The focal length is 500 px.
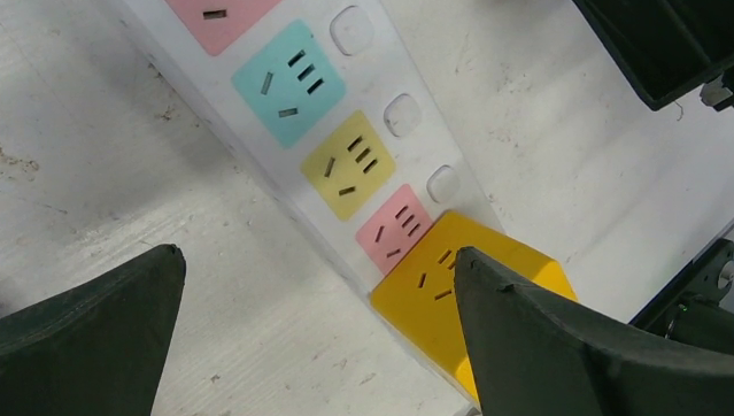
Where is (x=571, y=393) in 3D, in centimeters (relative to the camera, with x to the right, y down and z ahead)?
(3.1, 2.8, 7.7)

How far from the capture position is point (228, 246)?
21.4 centimetres

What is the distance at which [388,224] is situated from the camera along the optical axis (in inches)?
8.66

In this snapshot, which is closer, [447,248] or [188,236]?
[188,236]

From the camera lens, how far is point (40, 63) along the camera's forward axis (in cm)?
15.6

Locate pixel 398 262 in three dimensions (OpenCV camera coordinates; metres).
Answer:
(0.014, 0.025, 0.230)

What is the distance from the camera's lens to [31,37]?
0.499 ft

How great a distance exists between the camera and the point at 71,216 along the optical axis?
17.4 centimetres

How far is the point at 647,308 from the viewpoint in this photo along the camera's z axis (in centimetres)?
46.0

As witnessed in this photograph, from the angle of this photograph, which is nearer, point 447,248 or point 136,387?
point 136,387

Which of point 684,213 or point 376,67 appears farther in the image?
point 684,213

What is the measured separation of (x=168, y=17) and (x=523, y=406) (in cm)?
14.1

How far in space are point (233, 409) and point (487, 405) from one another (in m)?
0.16

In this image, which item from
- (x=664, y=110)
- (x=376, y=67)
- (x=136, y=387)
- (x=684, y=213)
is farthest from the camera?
(x=684, y=213)

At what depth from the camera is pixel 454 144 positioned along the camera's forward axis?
0.751 feet

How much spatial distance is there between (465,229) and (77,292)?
0.16 metres

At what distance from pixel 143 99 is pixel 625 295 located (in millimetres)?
408

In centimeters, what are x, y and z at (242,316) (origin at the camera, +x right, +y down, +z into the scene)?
(-5.8, 5.0, 22.8)

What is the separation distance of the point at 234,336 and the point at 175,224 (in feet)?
0.21

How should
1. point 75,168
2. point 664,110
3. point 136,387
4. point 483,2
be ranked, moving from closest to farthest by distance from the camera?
point 136,387
point 75,168
point 483,2
point 664,110

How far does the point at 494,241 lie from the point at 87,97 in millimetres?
168

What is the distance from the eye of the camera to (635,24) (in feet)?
0.64

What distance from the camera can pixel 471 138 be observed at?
27.6cm
